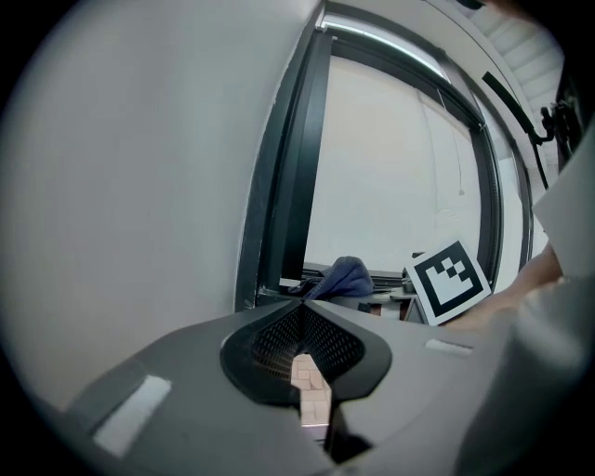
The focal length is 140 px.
The blue cloth at (342,278) — depth?
a. 0.117m
b. 0.261m
c. 0.390m
d. 0.175m
d
Estimate depth: the spot at pixel (278,308).
a. 0.094m
b. 0.026m
c. 0.178m
d. 0.050m
a
Where along the depth axis is the spot at pixel (265,294), counting from the camera?
a. 0.126m
b. 0.225m
c. 0.401m
b
Range to the spot at pixel (258,287)?
a. 0.313m
b. 0.220m
b
How far is the spot at pixel (258,287) located from the blue cloth at (342,278)?
a. 0.407m
b. 0.078m
c. 0.235m
d. 0.135m
d
What distance separates the spot at pixel (378,239) from the spot at pixel (397,330)?
a. 0.029m
b. 0.302m
c. 0.139m
d. 0.064m
b
How do the spot at pixel (252,211) and the spot at pixel (378,239) compare, which is closer to the camera?
a. the spot at pixel (378,239)
b. the spot at pixel (252,211)
b
Depth comparison between the spot at pixel (303,274) and the spot at pixel (397,330): which is farther?
a. the spot at pixel (303,274)
b. the spot at pixel (397,330)
a
